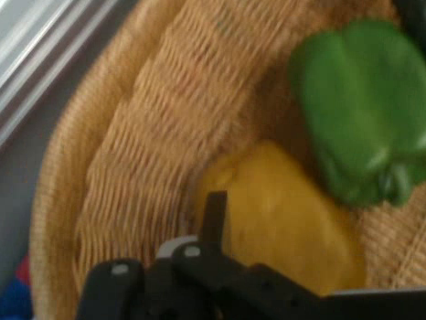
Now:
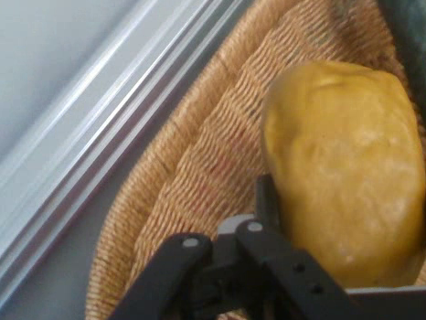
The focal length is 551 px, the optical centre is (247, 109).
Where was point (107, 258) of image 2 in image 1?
[54, 186]
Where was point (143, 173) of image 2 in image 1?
[95, 91]
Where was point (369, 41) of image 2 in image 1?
out of view
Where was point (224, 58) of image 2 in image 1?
out of view
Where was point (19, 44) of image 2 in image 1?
out of view
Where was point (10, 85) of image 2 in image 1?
out of view
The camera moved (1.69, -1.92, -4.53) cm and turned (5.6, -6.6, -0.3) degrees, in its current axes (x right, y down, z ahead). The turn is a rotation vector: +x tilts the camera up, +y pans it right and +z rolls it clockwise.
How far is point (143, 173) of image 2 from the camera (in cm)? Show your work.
Match in image 1: (95, 91)
Lens distortion: small
Without the rotation = (95, 91) rotated by (-5.6, 6.6, 0.3) degrees = (161, 144)
Parallax in y = 144 − 173 = -29 px
Pixels from centre = 144 − 109 = 35 px
Depth = (focal length × move down − pixels from centre × move ahead) ÷ parallax = (551 × (-1.92) − 35 × (-4.53)) ÷ (-29) = (-1057.92 − (-158.55)) ÷ (-29) = -899.37 ÷ (-29) = 31.0 cm
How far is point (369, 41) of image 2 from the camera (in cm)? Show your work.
Match in image 1: out of view, so can't triangulate
Depth by eye ≈ 37.0 cm
